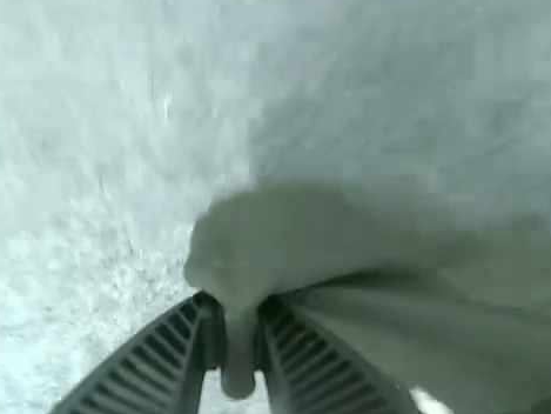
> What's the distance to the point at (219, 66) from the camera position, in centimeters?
It's roughly 23.9cm from the lens.
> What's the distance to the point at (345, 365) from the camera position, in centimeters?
It's roughly 10.2cm from the lens.
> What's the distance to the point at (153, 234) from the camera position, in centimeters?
It's roughly 25.0cm from the lens.
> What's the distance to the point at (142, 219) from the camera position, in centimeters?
It's roughly 25.0cm from the lens.
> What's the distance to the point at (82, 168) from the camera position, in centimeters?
It's roughly 25.1cm from the lens.
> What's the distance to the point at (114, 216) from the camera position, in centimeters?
It's roughly 25.2cm from the lens.
